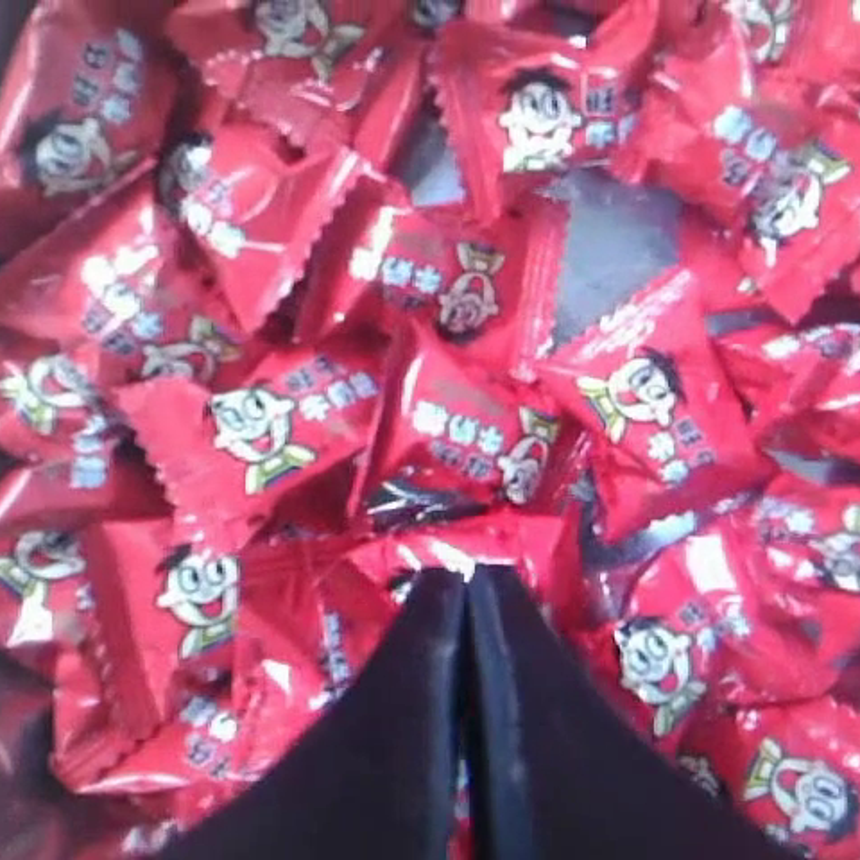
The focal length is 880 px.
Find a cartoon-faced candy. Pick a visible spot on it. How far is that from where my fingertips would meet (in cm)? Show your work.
Where the fingertips would meet: pixel (468, 627), depth ≈ 12.0 cm
Cartoon-faced candy: pixel (540, 120), depth ≈ 12.8 cm
Ahead = object depth - fingertip depth = 12.8 - 12.0 = 0.8 cm
Right of the fingertips ≈ 1.0 cm
Down from the fingertips ≈ -7.1 cm
Total distance = √(ahead² + right² + down²) = √(0.8² + 1.0² + (-7.1)²) = 7.2 cm
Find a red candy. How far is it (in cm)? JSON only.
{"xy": [77, 117], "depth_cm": 11.9}
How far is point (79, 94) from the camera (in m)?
0.119
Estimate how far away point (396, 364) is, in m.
0.127
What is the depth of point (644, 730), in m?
0.122
